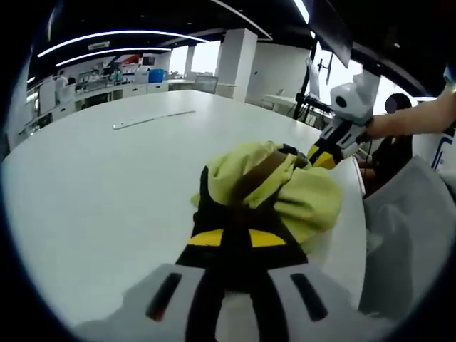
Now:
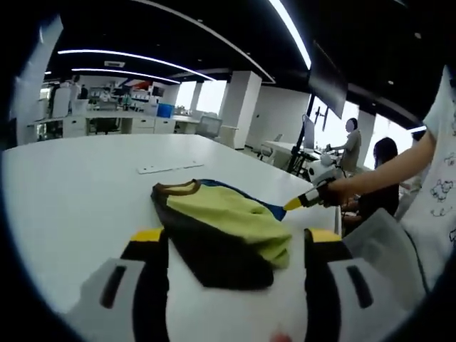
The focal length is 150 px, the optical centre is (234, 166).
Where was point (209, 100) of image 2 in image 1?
[203, 62]
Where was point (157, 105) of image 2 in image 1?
[147, 72]
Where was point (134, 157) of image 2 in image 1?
[114, 117]
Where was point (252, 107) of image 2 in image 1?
[249, 64]
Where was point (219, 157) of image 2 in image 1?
[213, 104]
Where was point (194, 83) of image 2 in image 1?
[186, 47]
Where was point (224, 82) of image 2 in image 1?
[218, 42]
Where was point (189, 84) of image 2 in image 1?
[180, 49]
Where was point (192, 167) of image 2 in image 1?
[178, 115]
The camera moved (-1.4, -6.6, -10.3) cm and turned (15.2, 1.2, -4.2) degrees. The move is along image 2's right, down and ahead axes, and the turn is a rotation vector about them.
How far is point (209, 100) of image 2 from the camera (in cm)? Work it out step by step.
Match in image 1: (203, 62)
Lens distortion: too large to triangulate
Depth ≈ 572.7 cm
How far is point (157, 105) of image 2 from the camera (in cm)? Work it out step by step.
Match in image 1: (147, 72)
Lens distortion: too large to triangulate
Depth ≈ 249.1 cm
